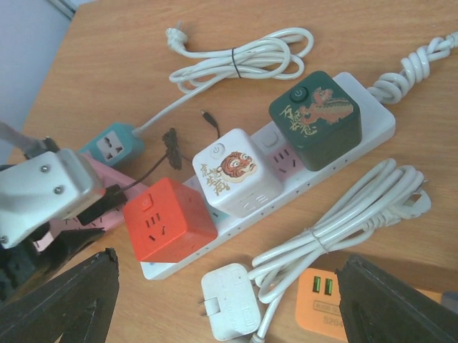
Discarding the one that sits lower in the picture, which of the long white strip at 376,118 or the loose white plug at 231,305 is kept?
the long white strip
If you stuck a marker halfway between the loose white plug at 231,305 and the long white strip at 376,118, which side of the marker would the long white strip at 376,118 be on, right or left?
right
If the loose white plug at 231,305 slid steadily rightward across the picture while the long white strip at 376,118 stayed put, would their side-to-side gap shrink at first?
yes
